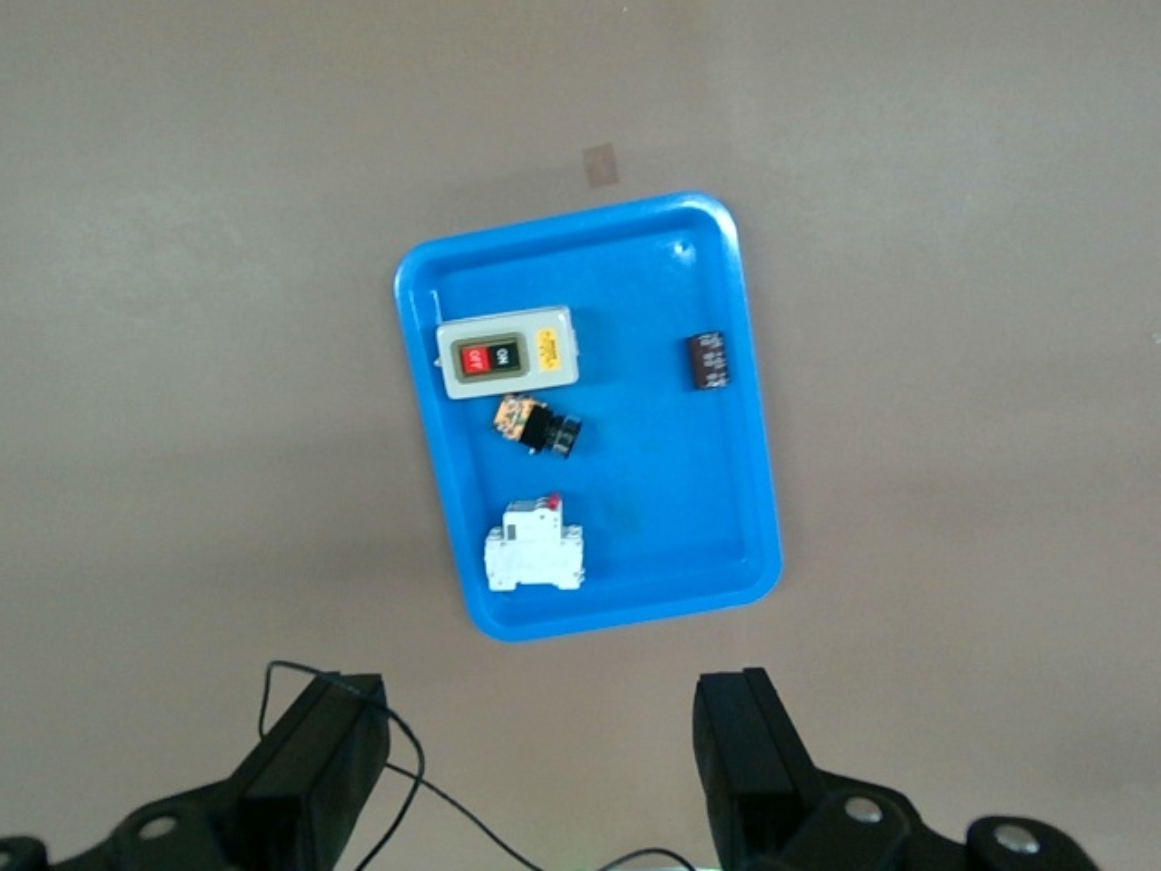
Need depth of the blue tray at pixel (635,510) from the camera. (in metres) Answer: 0.597 m
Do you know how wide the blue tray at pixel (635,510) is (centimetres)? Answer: 26.4 cm
